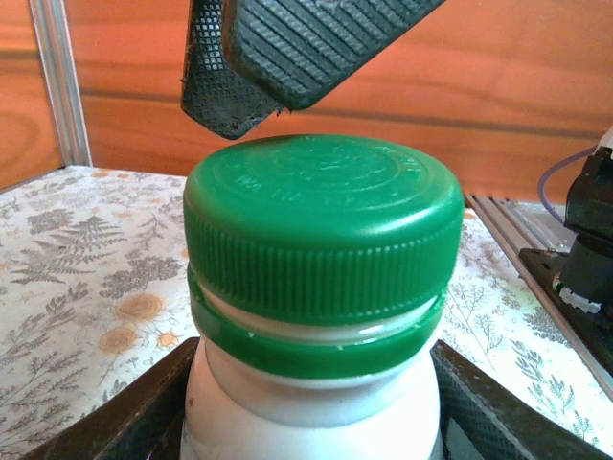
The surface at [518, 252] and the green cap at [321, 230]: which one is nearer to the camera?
The green cap at [321, 230].
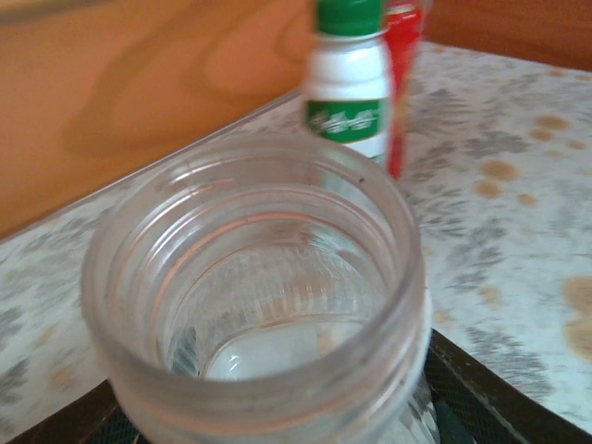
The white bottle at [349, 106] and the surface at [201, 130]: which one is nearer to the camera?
The white bottle at [349, 106].
